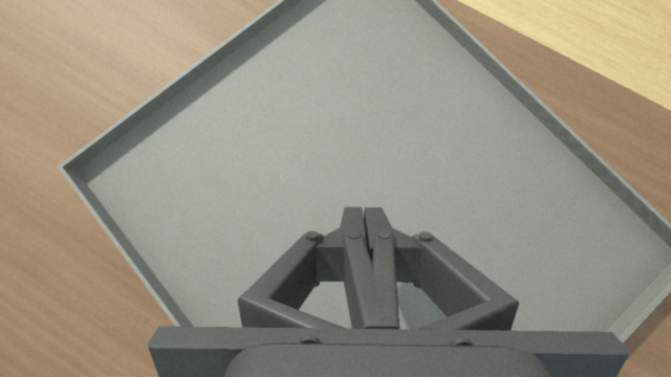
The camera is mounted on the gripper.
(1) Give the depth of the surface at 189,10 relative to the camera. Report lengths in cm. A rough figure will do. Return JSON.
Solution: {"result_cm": 20}
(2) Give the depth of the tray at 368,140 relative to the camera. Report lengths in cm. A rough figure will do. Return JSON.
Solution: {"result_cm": 18}
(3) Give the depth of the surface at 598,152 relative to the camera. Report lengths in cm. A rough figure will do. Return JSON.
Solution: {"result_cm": 19}
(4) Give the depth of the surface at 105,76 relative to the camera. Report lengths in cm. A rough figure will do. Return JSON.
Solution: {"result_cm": 19}
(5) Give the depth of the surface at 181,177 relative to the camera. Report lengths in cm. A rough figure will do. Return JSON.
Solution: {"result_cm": 18}
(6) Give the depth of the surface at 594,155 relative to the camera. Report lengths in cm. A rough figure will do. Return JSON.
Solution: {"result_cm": 17}
